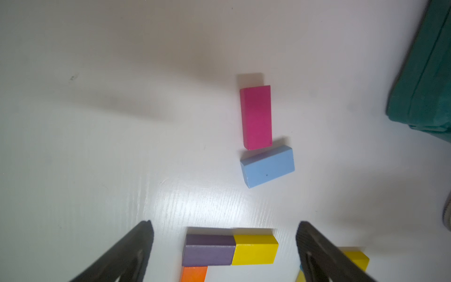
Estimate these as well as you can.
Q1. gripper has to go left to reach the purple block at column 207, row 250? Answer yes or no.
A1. yes

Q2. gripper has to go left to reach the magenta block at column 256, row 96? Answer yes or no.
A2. no

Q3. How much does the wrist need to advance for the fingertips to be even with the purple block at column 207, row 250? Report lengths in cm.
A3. About 4.8 centimeters, forward only.

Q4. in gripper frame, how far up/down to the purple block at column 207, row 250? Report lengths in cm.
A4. The gripper's vertical error to the purple block at column 207, row 250, expressed in its own frame, is 10.2 centimeters down.

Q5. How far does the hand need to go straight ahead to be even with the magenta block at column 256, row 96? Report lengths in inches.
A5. 3.8 inches.

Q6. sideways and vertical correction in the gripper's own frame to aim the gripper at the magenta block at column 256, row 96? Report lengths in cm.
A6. Go 3.1 centimeters to the right and 5.4 centimeters up.

